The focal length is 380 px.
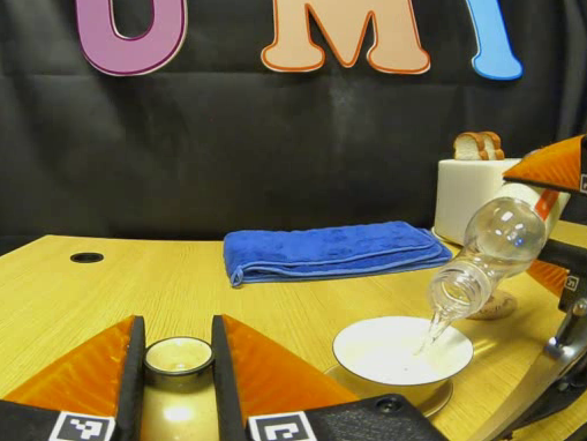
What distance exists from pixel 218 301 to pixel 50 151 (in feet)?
1.477

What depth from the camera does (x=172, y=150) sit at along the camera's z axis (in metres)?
0.609

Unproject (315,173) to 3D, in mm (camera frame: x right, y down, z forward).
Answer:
(40, -92, 656)

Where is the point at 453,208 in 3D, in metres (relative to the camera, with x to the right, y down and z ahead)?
(0.289, -0.011, 0.618)

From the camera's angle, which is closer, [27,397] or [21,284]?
[27,397]

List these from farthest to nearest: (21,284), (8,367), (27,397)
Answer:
(21,284), (8,367), (27,397)

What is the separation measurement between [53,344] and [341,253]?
0.407m

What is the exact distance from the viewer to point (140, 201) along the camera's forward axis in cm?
62.5

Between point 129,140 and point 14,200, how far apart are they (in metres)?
0.258

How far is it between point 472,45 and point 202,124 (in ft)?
1.937

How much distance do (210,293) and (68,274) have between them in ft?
0.640

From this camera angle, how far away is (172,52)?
0.502m

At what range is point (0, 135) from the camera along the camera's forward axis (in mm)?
482

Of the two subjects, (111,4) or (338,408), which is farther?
(111,4)

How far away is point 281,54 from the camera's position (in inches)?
22.63

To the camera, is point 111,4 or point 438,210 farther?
point 438,210

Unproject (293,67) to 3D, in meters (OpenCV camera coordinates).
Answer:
(0.012, -0.292, 0.586)

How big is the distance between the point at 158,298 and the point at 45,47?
0.547m

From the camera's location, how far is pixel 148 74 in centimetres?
55.8

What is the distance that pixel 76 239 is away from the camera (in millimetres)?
593

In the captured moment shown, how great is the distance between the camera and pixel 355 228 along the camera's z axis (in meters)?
0.669

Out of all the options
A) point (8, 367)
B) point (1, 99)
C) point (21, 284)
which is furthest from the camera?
point (1, 99)

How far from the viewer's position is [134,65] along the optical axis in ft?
1.710
